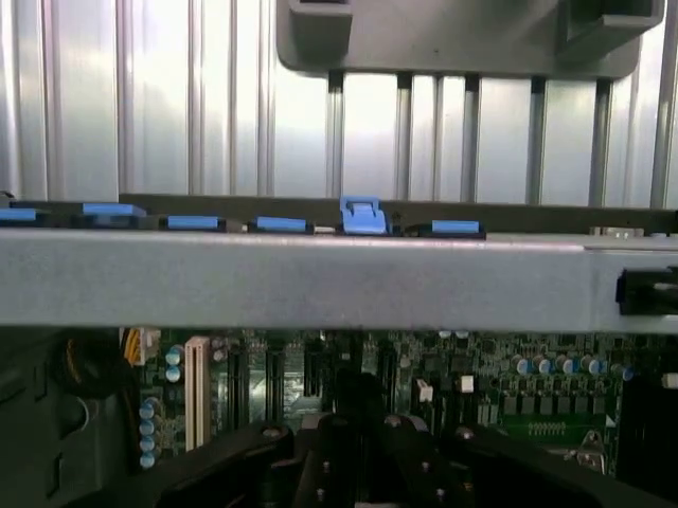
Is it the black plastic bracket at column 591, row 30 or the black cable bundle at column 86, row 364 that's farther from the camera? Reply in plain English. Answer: It would be the black plastic bracket.
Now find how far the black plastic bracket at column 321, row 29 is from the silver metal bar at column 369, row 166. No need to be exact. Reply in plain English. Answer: Best guess: 3 in.
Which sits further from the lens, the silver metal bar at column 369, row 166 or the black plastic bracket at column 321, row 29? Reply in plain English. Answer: The silver metal bar sits farther back.
